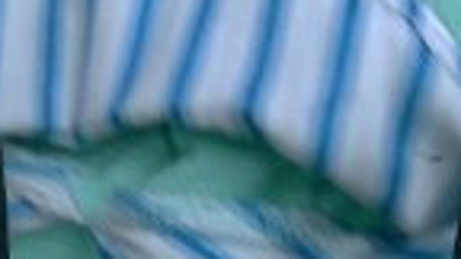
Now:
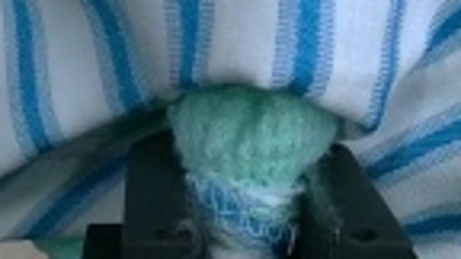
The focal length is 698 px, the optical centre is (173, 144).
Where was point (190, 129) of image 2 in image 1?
moved
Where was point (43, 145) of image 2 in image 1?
moved
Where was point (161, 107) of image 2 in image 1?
moved
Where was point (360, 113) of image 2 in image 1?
moved
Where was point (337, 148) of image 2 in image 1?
moved
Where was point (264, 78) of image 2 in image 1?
moved
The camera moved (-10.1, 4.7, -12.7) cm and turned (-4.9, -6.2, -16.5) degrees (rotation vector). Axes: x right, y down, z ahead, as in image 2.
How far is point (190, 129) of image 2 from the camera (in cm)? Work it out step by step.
Match in image 1: it moved, so can't triangulate
Estimated depth ~ 9.0 cm
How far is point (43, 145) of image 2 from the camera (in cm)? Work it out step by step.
Match in image 1: it moved, so can't triangulate
Estimated depth ~ 9.7 cm
